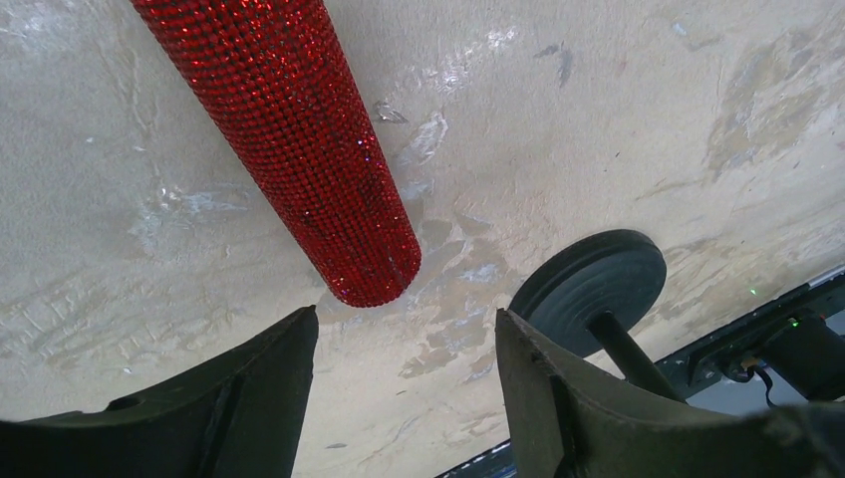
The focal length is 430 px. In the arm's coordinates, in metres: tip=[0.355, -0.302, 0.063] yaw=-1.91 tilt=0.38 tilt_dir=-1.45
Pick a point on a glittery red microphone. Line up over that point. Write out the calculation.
Glittery red microphone: pixel (253, 50)
Going straight down, the gripper lands at: (397, 291)
Offset right in the picture ≈ -0.031 m
Offset up in the picture ≈ 0.087 m
Picture right, in the arm's axes = (cos(yaw), sin(yaw)) = (cos(-1.91), sin(-1.91)) = (-0.333, -0.943)
Picture up, in the arm's axes = (-sin(yaw), cos(yaw)) = (0.943, -0.333)
Move = offset right * picture right + offset up * picture up = -0.031 * (-0.333, -0.943) + 0.087 * (0.943, -0.333) = (0.092, 0.000) m
Goal = tip + move = (0.355, -0.302) + (0.092, 0.000) = (0.447, -0.302) m
Length of the move = sqrt(0.092^2 + 0.000^2) = 0.092 m
Lined up before moving (within 0.02 m)? 0.092 >= 0.02, so no
